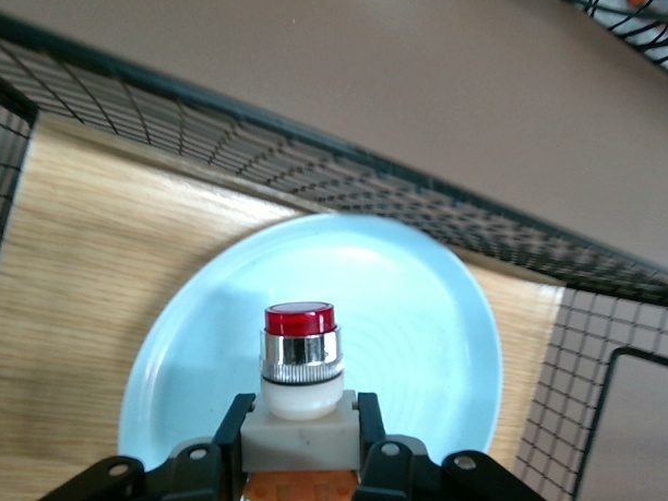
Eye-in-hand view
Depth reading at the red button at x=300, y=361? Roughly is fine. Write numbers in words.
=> one hundred thirty-one millimetres
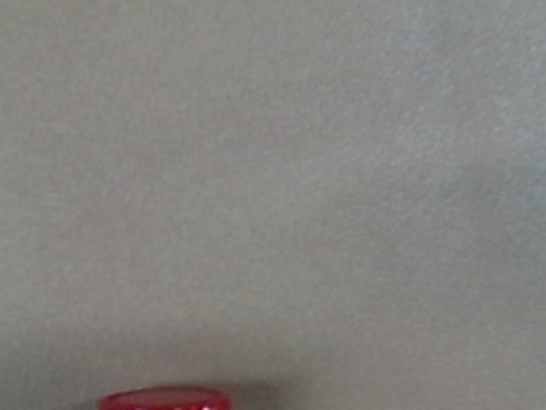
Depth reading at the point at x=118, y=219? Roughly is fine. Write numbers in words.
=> one hundred forty-eight millimetres
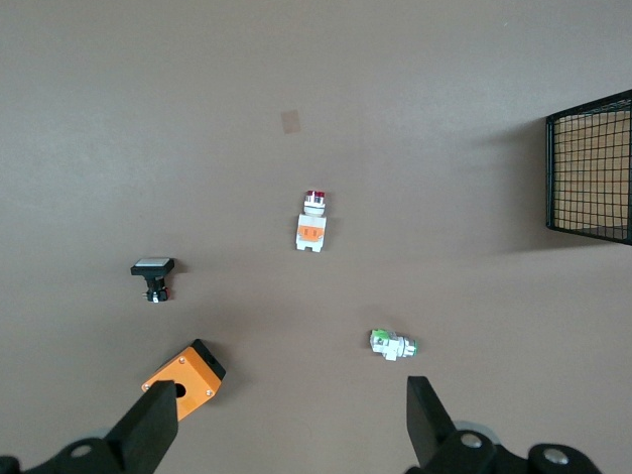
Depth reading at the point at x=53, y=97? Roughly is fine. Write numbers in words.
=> five hundred forty-one millimetres
